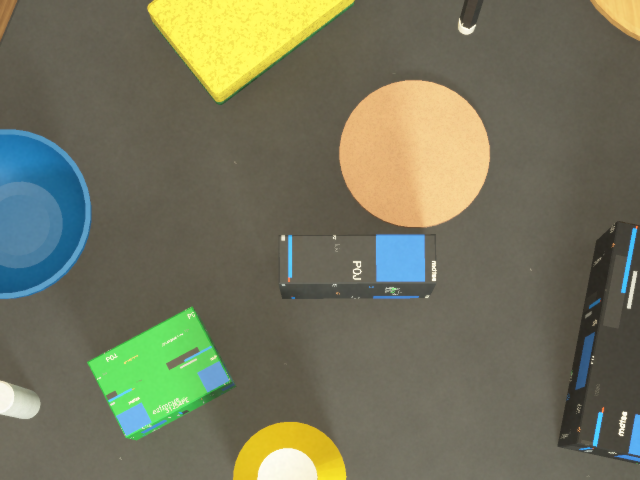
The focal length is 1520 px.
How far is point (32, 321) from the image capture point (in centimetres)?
91.8

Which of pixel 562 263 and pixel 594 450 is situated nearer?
pixel 594 450

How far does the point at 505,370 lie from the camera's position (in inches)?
35.86

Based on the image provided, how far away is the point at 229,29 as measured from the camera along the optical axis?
0.914m

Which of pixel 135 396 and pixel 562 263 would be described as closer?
pixel 135 396

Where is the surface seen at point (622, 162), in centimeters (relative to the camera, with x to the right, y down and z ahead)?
(18.5, -4.7, 93.1)

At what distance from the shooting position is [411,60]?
94.2cm

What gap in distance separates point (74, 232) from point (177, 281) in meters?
0.068

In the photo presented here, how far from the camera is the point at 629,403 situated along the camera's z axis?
836 mm

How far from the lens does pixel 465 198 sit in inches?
36.36

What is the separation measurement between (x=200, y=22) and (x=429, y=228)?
0.609ft

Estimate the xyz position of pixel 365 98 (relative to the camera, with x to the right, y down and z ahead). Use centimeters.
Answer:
(2.8, -8.7, 93.4)

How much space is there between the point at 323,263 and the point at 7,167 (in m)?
0.211

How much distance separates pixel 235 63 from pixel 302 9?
2.05 inches

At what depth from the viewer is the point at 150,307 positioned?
0.918m

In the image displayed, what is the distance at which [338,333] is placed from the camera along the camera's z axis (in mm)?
915

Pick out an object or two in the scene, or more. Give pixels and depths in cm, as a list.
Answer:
- coaster (414,154): 92.8 cm
- box (356,266): 85.1 cm
